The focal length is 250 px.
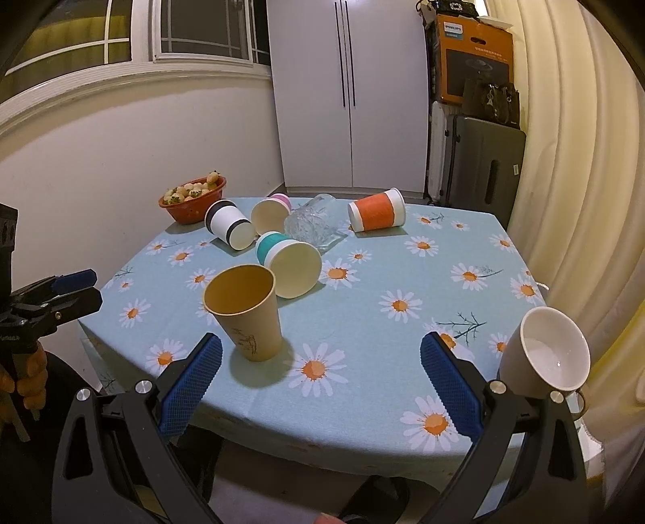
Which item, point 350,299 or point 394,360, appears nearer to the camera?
point 394,360

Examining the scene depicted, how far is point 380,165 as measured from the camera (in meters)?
1.521

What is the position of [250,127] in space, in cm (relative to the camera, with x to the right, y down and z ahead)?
(-41.4, -84.1, 126.5)

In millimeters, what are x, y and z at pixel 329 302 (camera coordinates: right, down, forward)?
(12, 44, 313)

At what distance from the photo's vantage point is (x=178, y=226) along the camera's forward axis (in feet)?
1.793

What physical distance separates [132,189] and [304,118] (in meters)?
1.209

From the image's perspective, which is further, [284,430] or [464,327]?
[464,327]

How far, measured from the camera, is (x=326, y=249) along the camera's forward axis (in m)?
0.410

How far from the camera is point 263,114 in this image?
53.82 inches

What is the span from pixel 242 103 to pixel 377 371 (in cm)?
146.3

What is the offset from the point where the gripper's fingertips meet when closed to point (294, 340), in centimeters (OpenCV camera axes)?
(-3.0, 4.5, 14.1)

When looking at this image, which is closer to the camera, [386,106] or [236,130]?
[236,130]

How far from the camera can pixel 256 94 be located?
1235mm

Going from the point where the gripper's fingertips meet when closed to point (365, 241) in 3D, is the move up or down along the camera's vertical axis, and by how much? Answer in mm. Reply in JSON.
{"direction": "up", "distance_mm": 82}

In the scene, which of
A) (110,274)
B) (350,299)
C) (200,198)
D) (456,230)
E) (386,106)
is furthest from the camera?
(386,106)

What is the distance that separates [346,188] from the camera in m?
1.688

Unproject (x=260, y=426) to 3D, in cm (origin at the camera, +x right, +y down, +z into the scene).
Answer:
(-5.5, 14.8, 19.3)

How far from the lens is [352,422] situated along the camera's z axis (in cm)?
18.9

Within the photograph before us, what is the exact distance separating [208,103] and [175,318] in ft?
3.532

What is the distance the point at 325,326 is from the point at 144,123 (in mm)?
917

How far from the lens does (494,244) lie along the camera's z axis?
1.266 feet

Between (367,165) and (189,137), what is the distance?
1130mm

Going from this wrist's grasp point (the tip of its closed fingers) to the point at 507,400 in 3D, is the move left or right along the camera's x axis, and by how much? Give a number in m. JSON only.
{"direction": "right", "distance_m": 0.059}

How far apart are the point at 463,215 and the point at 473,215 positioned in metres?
0.030

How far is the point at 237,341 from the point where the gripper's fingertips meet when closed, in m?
0.128

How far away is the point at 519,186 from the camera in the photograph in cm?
84.7

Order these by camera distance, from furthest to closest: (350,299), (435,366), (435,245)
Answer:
(435,245) > (350,299) > (435,366)
